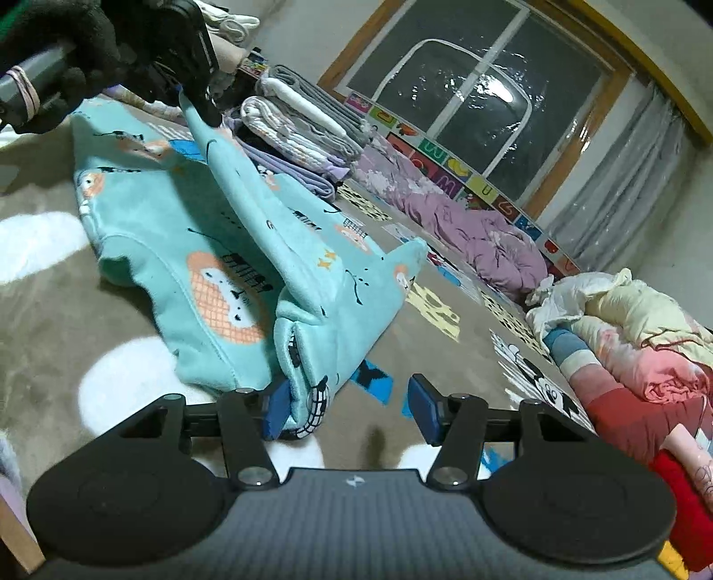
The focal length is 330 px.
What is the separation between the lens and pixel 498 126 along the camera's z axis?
157.2cm

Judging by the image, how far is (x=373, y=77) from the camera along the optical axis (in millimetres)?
1685

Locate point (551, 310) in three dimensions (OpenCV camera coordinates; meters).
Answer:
(0.722, 0.033, 1.048)

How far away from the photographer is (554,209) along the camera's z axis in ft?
5.261

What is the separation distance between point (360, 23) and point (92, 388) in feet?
7.709

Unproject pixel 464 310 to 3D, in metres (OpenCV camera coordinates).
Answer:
(0.202, 0.016, 0.578)

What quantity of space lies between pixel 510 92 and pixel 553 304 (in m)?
1.317

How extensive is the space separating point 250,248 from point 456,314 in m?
0.369

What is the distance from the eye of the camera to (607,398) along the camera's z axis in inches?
20.60

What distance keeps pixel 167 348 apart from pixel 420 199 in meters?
1.460

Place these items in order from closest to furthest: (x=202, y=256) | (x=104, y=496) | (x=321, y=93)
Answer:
(x=104, y=496) < (x=202, y=256) < (x=321, y=93)

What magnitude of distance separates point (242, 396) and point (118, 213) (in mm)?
159

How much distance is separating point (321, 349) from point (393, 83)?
202.1 centimetres

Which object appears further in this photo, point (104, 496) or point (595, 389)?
point (595, 389)

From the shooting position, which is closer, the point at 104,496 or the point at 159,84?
the point at 104,496

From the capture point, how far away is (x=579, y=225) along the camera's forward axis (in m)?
1.543

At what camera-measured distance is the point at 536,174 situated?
1.650 meters

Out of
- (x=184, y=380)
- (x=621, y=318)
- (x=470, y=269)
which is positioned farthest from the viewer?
(x=470, y=269)

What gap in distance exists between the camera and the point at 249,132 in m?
0.565

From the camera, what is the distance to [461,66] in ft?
5.027

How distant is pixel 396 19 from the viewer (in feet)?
5.066

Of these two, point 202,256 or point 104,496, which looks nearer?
point 104,496

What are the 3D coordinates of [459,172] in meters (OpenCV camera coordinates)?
(0.595, -0.713, 1.680)
